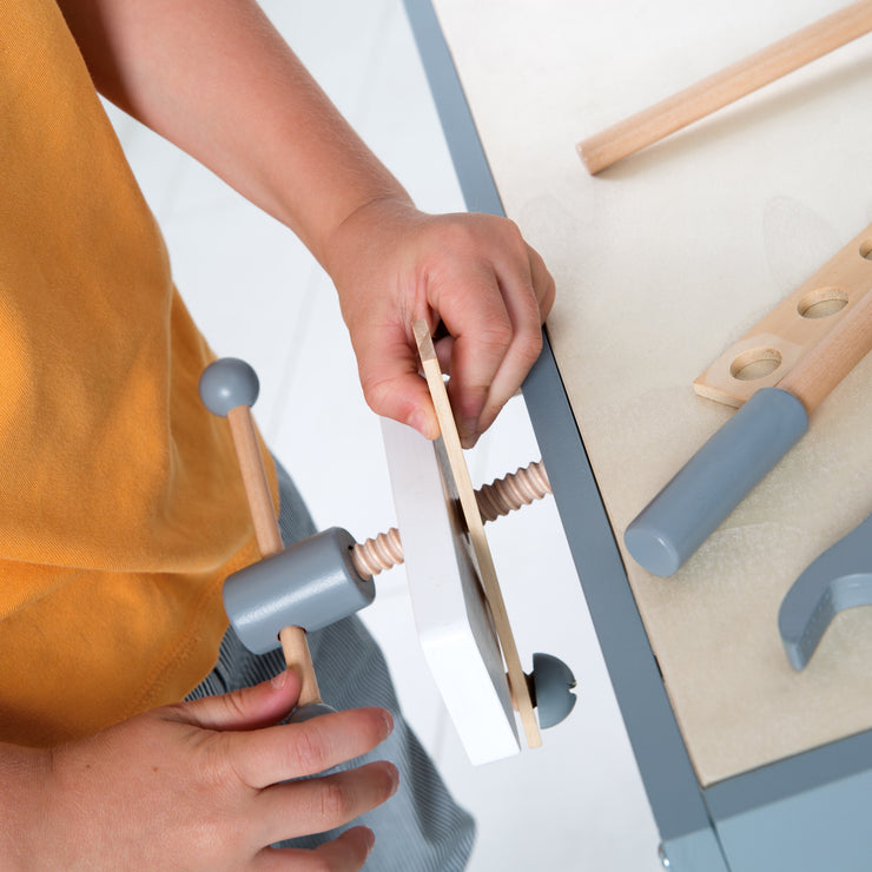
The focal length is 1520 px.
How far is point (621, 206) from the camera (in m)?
0.597
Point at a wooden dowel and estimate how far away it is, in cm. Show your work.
Position in the image: (270, 542)
Endpoints: (237, 408), (310, 702)
Size in pixels = √((310 - 237)² + (702 - 408)²) = 303 px
True size ≈ 10.9 cm
Distance from the camera = focal length · true size / size in pixels = 1520 · 10.9 / 303 = 54.7 cm
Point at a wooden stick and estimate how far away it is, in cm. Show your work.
Position in the image: (477, 533)
Endpoints: (421, 321), (534, 745)
Size in pixels = √((534 - 421)² + (745 - 321)²) = 439 px
True size ≈ 14.1 cm
Distance from the camera = focal length · true size / size in pixels = 1520 · 14.1 / 439 = 48.8 cm
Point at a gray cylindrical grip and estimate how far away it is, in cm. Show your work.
Position in the image: (715, 480)
Endpoints: (640, 562), (793, 397)
Size in pixels = √((793 - 640)² + (562 - 397)²) = 225 px
True size ≈ 6.8 cm
Distance from the camera = focal length · true size / size in pixels = 1520 · 6.8 / 225 = 45.9 cm
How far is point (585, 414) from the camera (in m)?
0.511
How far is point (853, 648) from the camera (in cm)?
42.1
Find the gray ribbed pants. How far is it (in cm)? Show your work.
Position in the image: (355, 686)
Endpoints: (281, 470), (443, 870)
Size in pixels = √((443 - 281)² + (870 - 470)²) = 432 px
True size ≈ 19.3 cm
Distance from the camera = focal length · true size / size in pixels = 1520 · 19.3 / 432 = 67.9 cm
